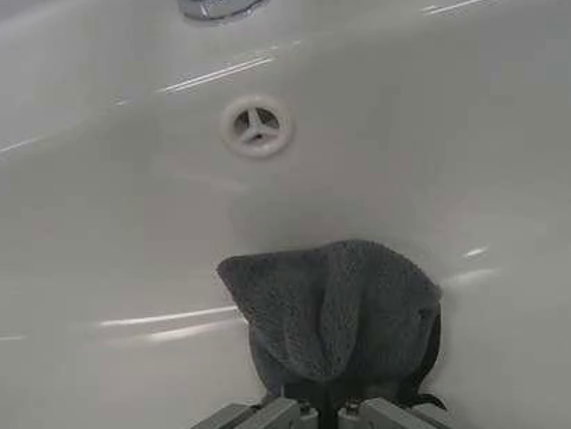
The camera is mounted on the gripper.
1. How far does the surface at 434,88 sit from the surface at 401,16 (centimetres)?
3
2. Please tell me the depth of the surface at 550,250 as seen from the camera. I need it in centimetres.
23
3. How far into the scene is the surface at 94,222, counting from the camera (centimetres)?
24
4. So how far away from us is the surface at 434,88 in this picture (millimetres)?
209
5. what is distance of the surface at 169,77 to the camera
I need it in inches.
9
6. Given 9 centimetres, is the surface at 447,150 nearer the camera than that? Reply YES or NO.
NO
